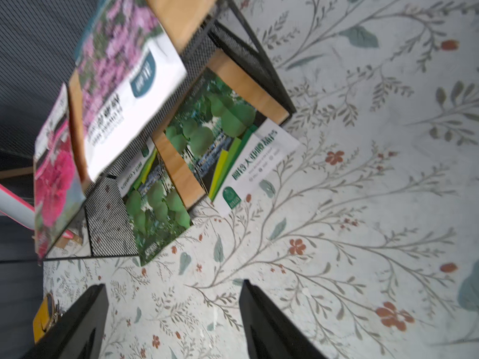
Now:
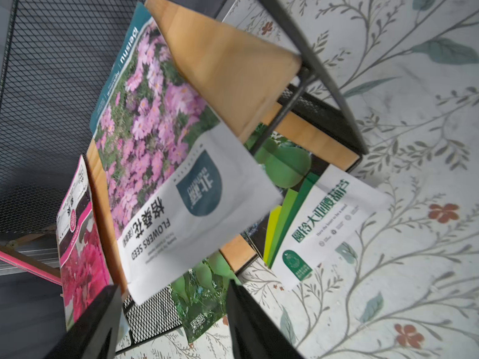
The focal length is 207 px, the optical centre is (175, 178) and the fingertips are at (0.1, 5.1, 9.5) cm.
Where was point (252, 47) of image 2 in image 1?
out of view
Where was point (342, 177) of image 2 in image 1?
[273, 128]
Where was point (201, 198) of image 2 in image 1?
[143, 85]
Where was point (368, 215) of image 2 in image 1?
[284, 156]
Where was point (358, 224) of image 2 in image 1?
[276, 163]
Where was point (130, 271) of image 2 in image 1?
[91, 156]
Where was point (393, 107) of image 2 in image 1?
[319, 78]
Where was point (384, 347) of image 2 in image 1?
[280, 257]
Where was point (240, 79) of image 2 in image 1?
[182, 4]
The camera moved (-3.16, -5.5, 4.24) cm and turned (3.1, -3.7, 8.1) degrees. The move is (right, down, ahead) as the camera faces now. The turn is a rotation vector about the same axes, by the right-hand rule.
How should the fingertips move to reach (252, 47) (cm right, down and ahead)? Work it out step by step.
Same point in image 1: out of view, so can't triangulate
Depth ≈ 9.2 cm
Right of the camera ≈ 3.5 cm
Down from the camera ≈ -5.5 cm
Offset = (right, down, depth) - fingertips = (3.5, -5.5, 9.2) - (0.1, 5.1, 9.5) = (3.4, -10.6, -0.3) cm
Between the fingers? no
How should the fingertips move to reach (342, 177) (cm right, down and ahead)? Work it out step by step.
Same point in image 1: (273, 128)
Lens distortion: small
Corrected for the turn = (273, 128) rotated by (-3.1, 3.7, -8.1) degrees = (281, 124)
Parallax in x = 281 - 342 = -61 px
Pixels from centre = 281 - 175 = 106 px
Depth = (focal length · move right - pixels from centre · move ahead) / parallax = (207 · (-3.16) - 106 · 4.24) / (-61) = (-654.12 - 449.44) / (-61) = -1103.56 / (-61) = 18.1 cm
Right of the camera = (x - centre x) · depth / focal length = (342 - 175) · 18.1 / 207 = 14.6 cm
Down from the camera = (y - centre y) · depth / focal length = (177 - 178) · 18.1 / 207 = -0.1 cm
Offset = (right, down, depth) - fingertips = (14.6, -0.1, 18.1) - (0.1, 5.1, 9.5) = (14.5, -5.2, 8.6) cm
Between the fingers? no
